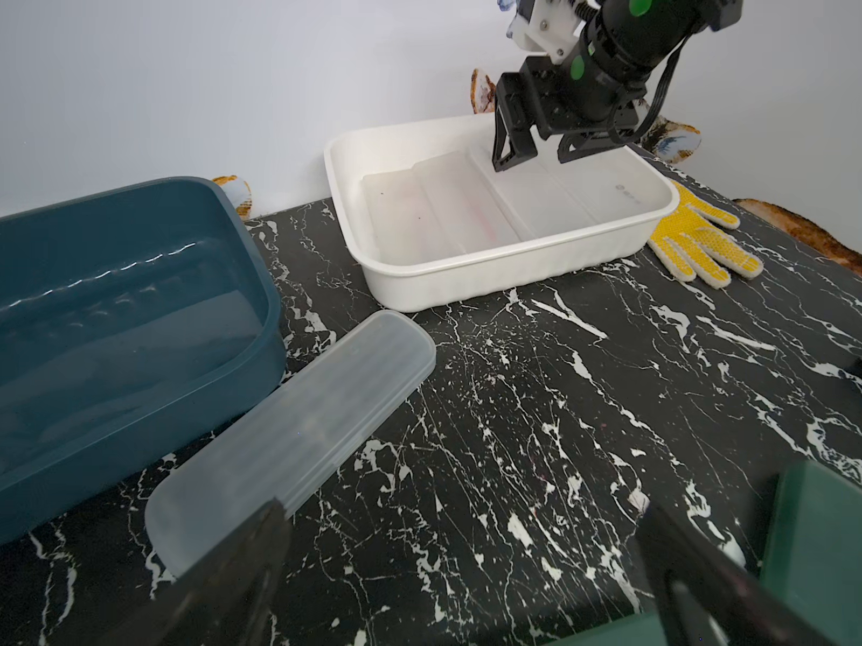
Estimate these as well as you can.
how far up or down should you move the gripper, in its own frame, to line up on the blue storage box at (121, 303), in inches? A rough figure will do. 2 down
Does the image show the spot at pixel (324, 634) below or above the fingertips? Below
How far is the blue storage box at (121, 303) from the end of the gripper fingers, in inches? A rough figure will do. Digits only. 16
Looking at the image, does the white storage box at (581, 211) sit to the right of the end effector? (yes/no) Yes
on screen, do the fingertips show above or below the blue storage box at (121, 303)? Below
